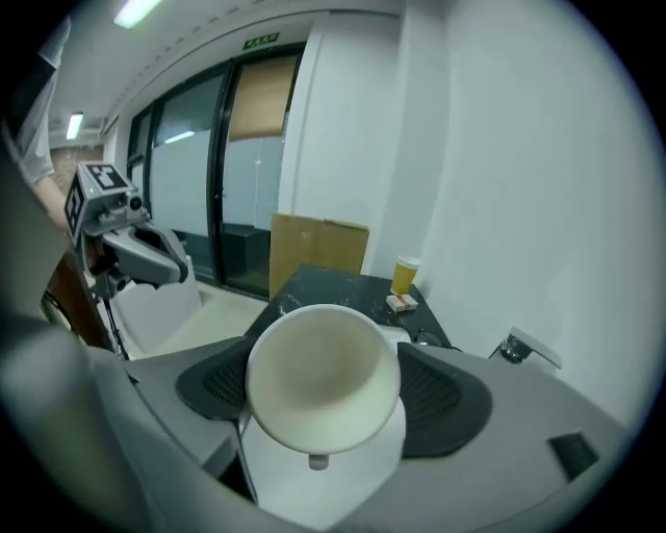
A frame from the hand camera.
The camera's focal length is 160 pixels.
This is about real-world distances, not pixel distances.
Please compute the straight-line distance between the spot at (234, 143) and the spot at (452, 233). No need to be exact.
I'd say 180 cm.

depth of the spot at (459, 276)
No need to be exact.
Roughly 37 cm.

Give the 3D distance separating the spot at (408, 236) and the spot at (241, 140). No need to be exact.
About 161 cm.

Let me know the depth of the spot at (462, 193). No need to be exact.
Maybe 38 cm.

